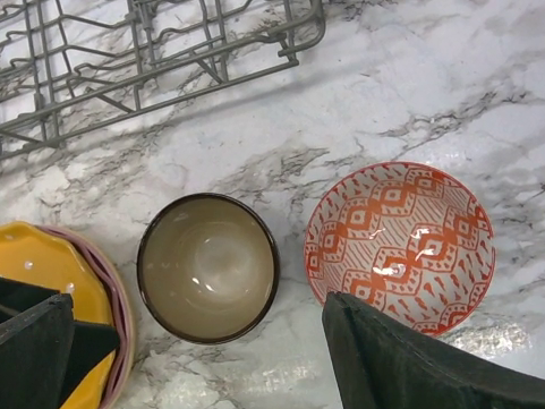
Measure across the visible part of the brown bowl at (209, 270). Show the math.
Physical size ≈ 11.2 cm
Edge pixels: (208, 194), (208, 343)
Size in pixels = 343 − 194 = 149 px
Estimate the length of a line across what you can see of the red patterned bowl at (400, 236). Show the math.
Physical size ≈ 11.7 cm
Edge pixels: (312, 216), (493, 269)
Size in pixels = √((493 − 312)² + (269 − 216)²) = 189 px
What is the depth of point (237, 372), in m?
0.384
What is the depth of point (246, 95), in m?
0.381
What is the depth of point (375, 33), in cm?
34.6
